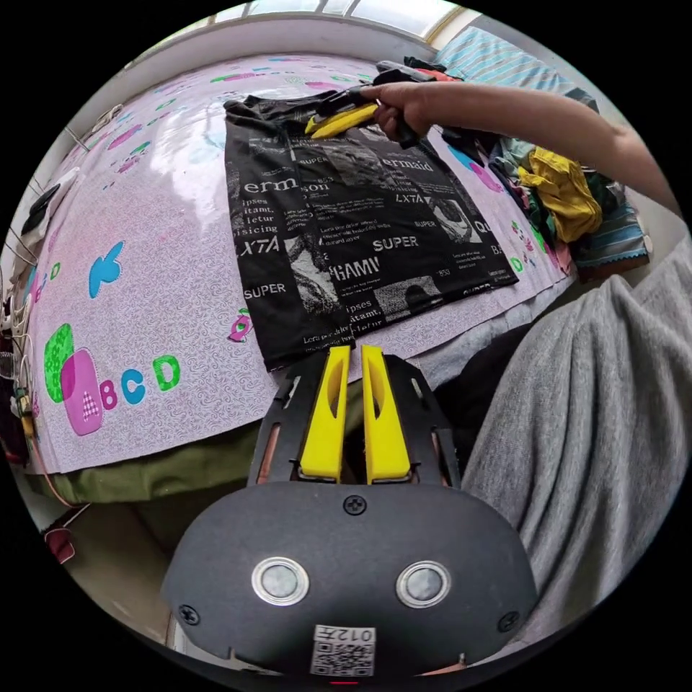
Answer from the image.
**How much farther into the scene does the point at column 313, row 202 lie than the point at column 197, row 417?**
~0.06 m

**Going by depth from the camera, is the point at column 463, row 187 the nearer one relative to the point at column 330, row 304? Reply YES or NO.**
NO

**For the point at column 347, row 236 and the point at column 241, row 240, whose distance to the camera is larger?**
the point at column 347, row 236

